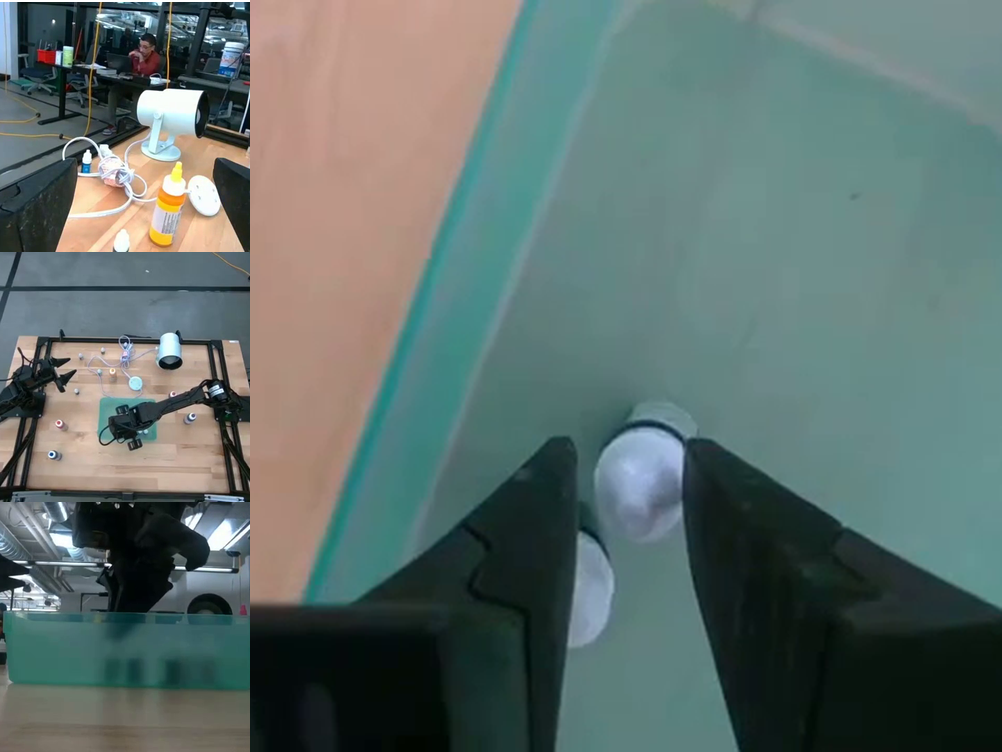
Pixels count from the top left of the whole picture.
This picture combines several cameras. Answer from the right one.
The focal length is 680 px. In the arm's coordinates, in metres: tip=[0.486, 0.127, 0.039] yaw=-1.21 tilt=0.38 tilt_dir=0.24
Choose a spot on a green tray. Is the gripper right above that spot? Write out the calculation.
Green tray: pixel (775, 190)
Going straight down, the gripper lands at: (622, 482)
Error right in the picture ≈ 0.038 m
Error up in the picture ≈ 0.061 m
Picture right, in the arm's axes = (cos(yaw), sin(yaw)) = (cos(-1.21), sin(-1.21)) = (0.353, -0.936)
Picture up, in the arm's axes = (-sin(yaw), cos(yaw)) = (0.936, 0.353)
Move = error right × picture right + error up × picture up = 0.038 × (0.353, -0.936) + 0.061 × (0.936, 0.353) = (0.071, -0.014) m
Target = tip + move = (0.486, 0.127) + (0.071, -0.014) = (0.557, 0.113) m
Length of the move = √(0.071² + (-0.014)²) = 0.072 m
Lined up (within 0.02 m)? 0.072 ≥ 0.02, so no
